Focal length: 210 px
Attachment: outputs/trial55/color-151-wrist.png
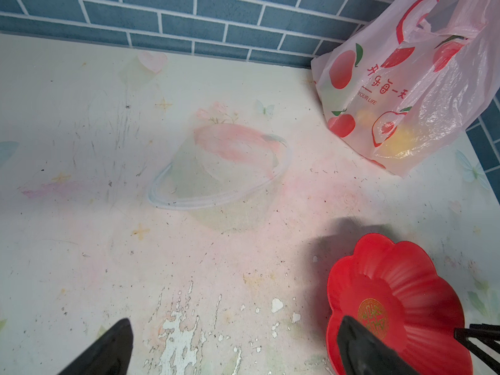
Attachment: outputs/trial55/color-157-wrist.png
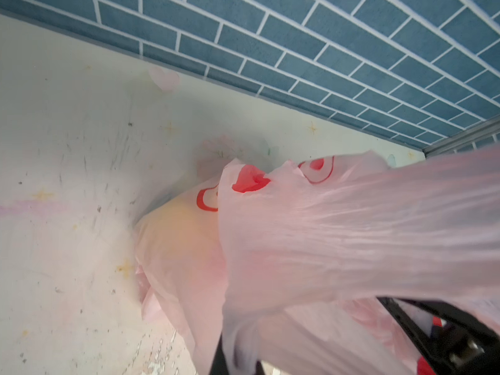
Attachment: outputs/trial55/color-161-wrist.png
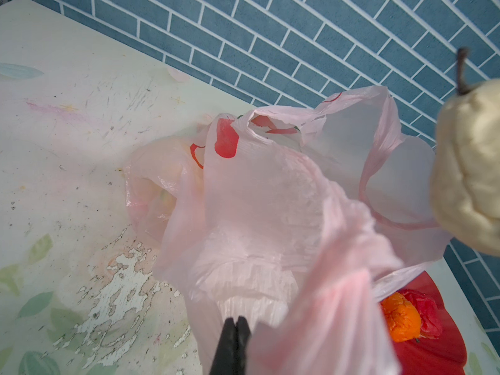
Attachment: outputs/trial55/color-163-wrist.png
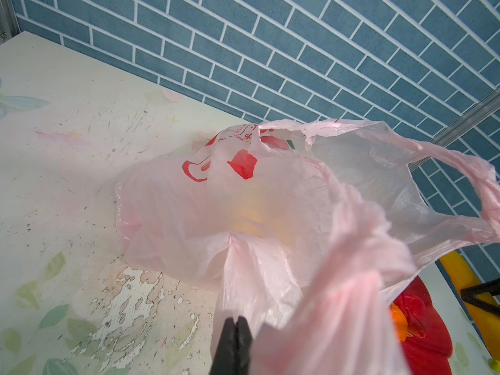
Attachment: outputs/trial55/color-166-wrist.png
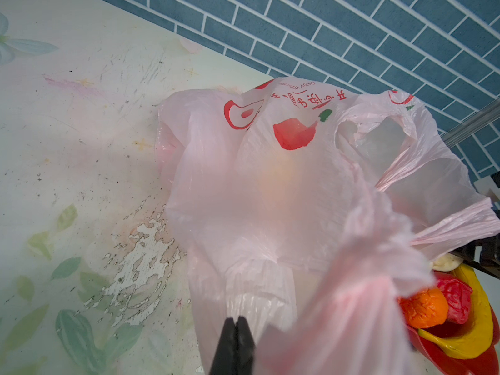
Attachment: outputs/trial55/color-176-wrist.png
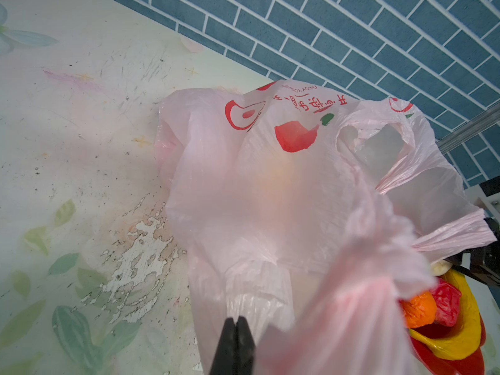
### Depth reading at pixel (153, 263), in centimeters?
23.1 cm

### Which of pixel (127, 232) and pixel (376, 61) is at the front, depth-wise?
Pixel (127, 232)

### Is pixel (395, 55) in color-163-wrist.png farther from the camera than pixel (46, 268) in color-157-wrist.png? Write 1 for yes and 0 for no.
1

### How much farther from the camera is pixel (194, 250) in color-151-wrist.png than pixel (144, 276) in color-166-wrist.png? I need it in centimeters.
9.3 cm

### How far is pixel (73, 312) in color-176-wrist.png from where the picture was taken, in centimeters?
18.0 cm

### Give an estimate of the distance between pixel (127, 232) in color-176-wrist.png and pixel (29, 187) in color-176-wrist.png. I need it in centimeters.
11.1 cm

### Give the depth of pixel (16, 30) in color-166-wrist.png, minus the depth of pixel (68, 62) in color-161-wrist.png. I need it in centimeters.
-5.8 cm

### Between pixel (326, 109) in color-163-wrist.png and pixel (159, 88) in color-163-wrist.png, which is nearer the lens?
Pixel (159, 88) in color-163-wrist.png

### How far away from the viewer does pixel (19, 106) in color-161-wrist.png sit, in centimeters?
28.6 cm

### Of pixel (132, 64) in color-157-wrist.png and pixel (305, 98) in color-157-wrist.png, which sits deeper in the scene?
Pixel (305, 98) in color-157-wrist.png

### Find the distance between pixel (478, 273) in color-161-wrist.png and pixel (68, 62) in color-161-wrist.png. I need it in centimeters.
112.6 cm

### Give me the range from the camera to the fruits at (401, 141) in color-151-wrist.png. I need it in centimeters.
43.5 cm

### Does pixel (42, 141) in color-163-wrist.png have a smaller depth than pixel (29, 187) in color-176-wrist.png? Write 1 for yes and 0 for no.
0

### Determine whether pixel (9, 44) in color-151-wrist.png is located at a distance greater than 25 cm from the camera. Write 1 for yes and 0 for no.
1

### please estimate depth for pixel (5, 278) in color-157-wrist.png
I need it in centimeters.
21.5 cm

